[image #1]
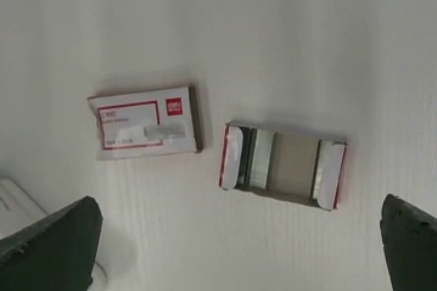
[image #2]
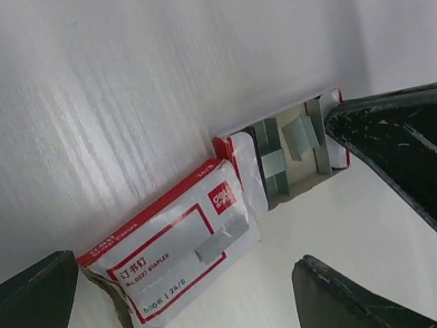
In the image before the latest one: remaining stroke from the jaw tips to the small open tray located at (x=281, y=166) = 8.6 cm
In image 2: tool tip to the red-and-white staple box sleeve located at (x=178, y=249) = 1.4 cm
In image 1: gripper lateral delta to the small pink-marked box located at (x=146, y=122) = 5.8 cm left
